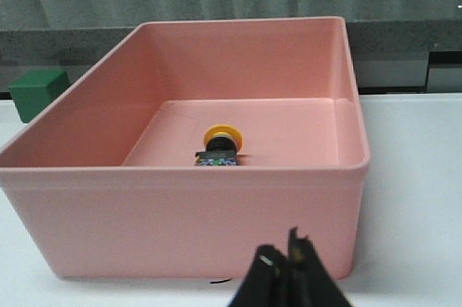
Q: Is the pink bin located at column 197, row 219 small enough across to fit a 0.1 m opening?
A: Nope.
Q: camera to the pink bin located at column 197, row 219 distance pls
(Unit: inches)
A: Somewhere near 11.6 in.
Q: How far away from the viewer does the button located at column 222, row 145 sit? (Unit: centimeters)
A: It's roughly 42.9 cm from the lens.
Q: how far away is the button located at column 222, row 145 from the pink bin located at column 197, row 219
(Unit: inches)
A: Just about 5.6 in.
